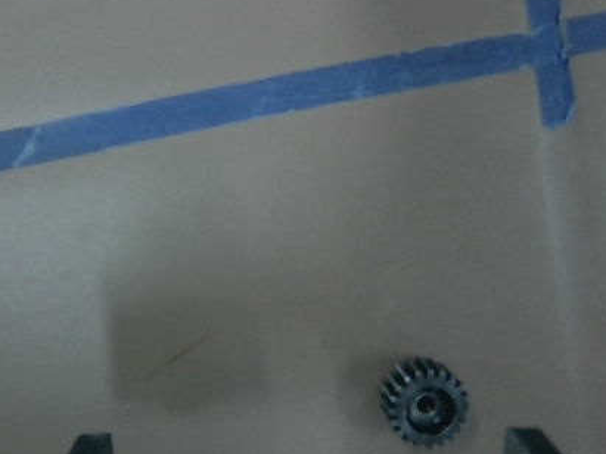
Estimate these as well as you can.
**what is distance of the surface at 5,404 to the camera
In cm, please.**
Approx. 18.0 centimetres.

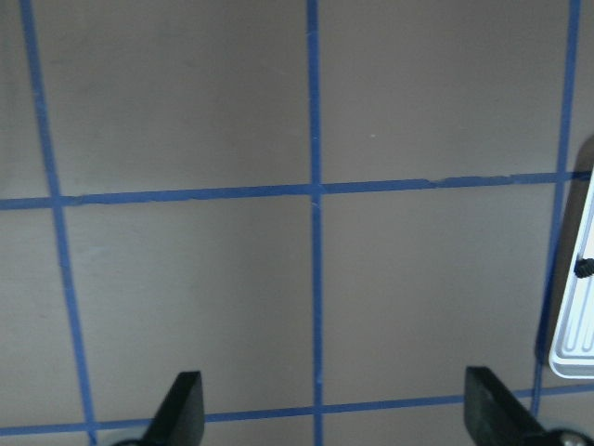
**what is distance of the surface at 65,327 to the camera
In cm, please.**
Approx. 42.4 centimetres.

